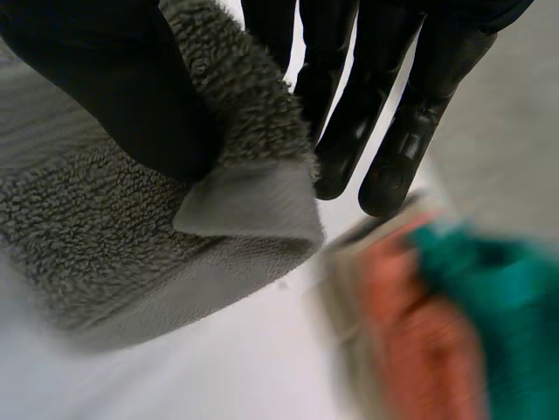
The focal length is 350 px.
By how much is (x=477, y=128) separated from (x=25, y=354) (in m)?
0.633

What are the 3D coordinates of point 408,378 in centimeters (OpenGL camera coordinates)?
(8.8, -11.3, -22.7)

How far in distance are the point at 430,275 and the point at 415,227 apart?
3.9cm

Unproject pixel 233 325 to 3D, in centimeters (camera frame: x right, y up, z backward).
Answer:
(-2.6, -7.2, -20.9)

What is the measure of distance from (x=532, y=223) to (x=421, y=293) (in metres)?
0.462

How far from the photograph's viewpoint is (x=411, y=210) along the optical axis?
305mm

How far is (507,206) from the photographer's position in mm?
572

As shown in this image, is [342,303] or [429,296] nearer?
[429,296]

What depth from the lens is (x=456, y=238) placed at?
226 millimetres

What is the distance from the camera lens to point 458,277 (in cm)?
20.7

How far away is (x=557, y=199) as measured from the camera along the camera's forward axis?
52.8 cm

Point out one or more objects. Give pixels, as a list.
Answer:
- towel [245,201]

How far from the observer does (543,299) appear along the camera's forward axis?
6.99 inches

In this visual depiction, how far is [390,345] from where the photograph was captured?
0.237m

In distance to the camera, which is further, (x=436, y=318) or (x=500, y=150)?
(x=500, y=150)

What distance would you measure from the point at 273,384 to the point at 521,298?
15.0 cm

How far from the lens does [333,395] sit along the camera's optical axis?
25.2cm

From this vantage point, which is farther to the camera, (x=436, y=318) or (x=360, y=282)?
(x=360, y=282)
